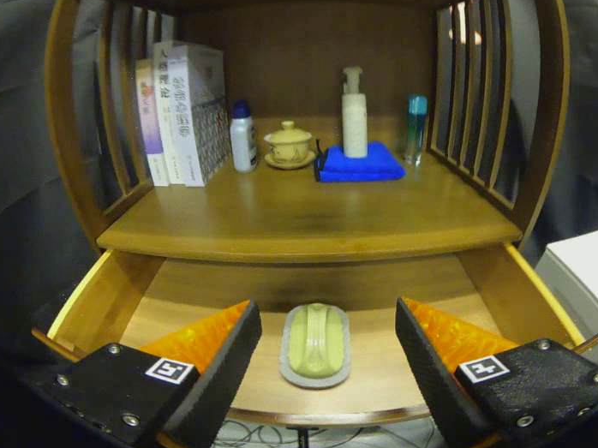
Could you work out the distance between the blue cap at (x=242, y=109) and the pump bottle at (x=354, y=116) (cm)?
19.0
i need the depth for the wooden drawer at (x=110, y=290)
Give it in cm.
24.6
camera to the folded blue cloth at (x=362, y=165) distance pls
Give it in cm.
44.0
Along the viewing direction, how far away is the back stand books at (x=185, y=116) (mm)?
361
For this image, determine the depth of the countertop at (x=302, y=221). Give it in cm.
32.5
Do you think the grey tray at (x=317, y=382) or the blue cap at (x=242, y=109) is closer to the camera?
grey tray
